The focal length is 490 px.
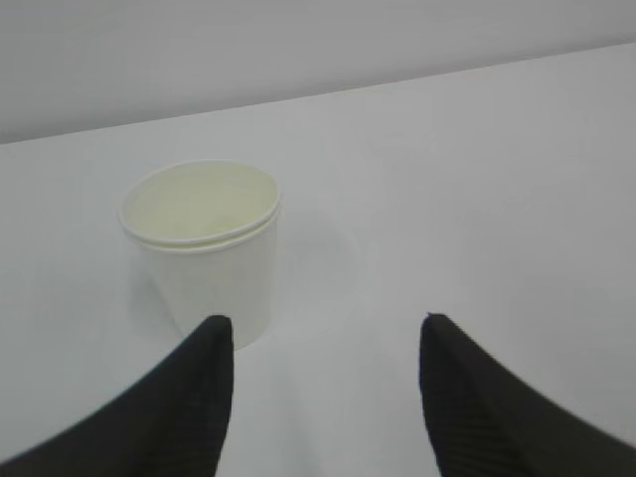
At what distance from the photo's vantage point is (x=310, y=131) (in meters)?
0.470

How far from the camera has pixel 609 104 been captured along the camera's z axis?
50.9cm

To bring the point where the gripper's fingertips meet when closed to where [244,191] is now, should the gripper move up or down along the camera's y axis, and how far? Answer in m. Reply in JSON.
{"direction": "up", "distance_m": 0.049}

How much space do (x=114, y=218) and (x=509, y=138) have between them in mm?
347

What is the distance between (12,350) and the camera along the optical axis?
264 millimetres

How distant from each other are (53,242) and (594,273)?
14.03 inches

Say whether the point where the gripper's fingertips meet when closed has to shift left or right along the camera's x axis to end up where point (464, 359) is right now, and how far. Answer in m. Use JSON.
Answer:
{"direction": "right", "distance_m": 0.025}

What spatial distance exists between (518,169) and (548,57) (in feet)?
0.982

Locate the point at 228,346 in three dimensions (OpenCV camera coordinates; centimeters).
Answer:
(-2.1, 2.8, 11.2)

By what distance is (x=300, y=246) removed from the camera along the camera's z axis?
1.089 feet

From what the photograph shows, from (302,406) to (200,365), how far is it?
0.155 metres

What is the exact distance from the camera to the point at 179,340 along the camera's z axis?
269mm

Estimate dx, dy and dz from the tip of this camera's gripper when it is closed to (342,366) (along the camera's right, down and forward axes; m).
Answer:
(0.010, 0.043, 0.134)

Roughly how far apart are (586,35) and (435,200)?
0.442 m

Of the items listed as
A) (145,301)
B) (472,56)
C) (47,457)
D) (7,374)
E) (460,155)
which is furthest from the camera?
(472,56)

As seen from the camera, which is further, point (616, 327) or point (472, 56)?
point (472, 56)

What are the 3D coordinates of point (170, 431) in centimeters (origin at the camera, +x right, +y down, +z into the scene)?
(-2.3, 3.3, 7.8)

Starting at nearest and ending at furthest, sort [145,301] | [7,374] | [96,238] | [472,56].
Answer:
[7,374], [145,301], [96,238], [472,56]

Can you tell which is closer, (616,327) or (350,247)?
(616,327)

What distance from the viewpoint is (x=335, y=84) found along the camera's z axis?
0.570m

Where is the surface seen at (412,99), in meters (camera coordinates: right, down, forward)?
(0.102, -0.132, 0.526)

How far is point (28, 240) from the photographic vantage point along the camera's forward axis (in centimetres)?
34.0

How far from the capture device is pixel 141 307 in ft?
0.948

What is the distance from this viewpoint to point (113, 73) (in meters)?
0.483

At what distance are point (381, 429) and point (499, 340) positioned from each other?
0.086 metres

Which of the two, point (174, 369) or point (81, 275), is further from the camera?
point (81, 275)

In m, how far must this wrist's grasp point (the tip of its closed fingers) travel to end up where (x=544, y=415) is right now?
0.056
